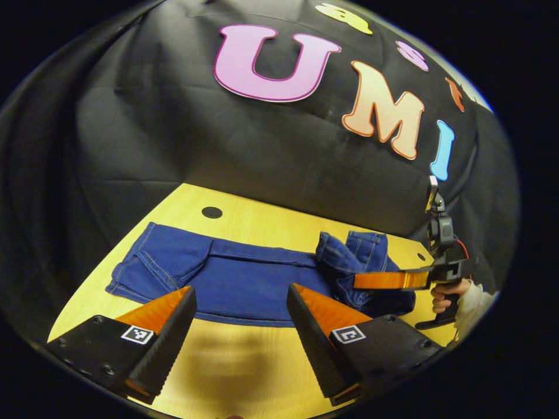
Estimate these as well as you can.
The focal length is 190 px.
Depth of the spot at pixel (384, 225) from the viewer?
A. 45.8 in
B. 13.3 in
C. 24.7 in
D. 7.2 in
C. 24.7 in
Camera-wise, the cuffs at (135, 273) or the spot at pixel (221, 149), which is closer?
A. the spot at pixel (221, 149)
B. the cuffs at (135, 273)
B. the cuffs at (135, 273)
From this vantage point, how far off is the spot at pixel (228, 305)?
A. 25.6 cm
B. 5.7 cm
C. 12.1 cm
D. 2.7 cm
A. 25.6 cm
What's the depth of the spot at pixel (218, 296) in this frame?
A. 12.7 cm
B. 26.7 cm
B. 26.7 cm
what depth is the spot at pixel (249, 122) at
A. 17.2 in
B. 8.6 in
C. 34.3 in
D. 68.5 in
A. 17.2 in
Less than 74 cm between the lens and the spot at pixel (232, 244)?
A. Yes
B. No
A. Yes
